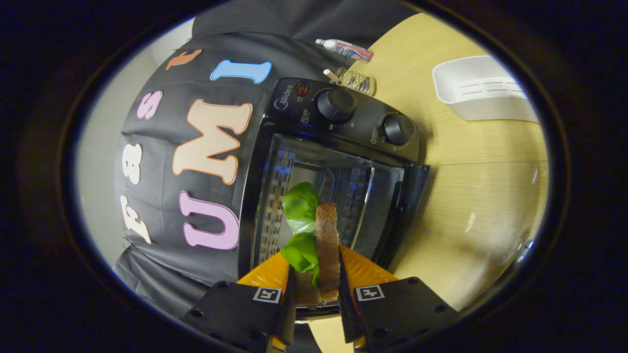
Operator: Estimate the true distance between the spot at pixel (354, 131) and the spot at pixel (396, 166). Measure in mm. Tell me briefly.
Robot: Best guess: 72mm.
Operator: Need depth of the spot at pixel (254, 114) from the camera. Measure in mm. Tell me briefly.
Robot: Roughly 552mm.
Operator: Give me the range from the camera to the spot at pixel (208, 251). Measure in mm. Tell me briefly.
Robot: Roughly 562mm.
Operator: Of the spot at pixel (205, 234) and the spot at pixel (354, 131), which is a longer way from the camera? Answer in a sentence.
Robot: It's the spot at pixel (205, 234).
Operator: Could you figure out which of the spot at pixel (395, 197) and the spot at pixel (191, 186) is farther away? Tell me briefly.
Robot: The spot at pixel (191, 186), I'd say.
Operator: camera to the spot at pixel (396, 166) distance pls
Measure in mm. Answer in a sentence.
Robot: That's 164mm.
Operator: What's the spatial distance between the spot at pixel (208, 251) and the spot at pixel (395, 197) (mm)? Tell me briefly.
Robot: Straight line: 804mm.
